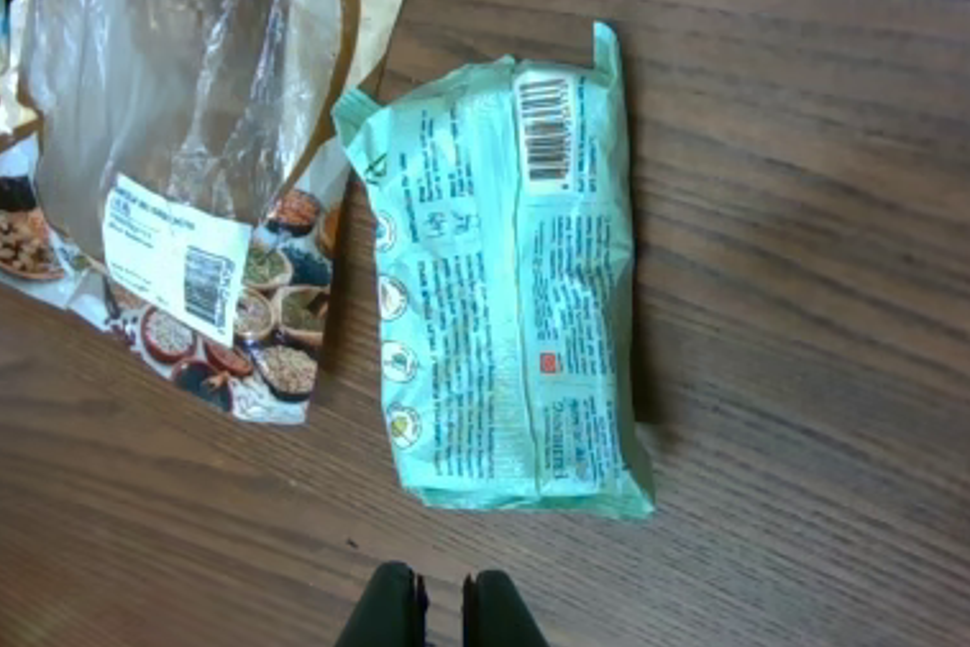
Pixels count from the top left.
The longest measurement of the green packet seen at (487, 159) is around 11.8 cm.
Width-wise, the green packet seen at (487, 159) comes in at 6.7 cm.
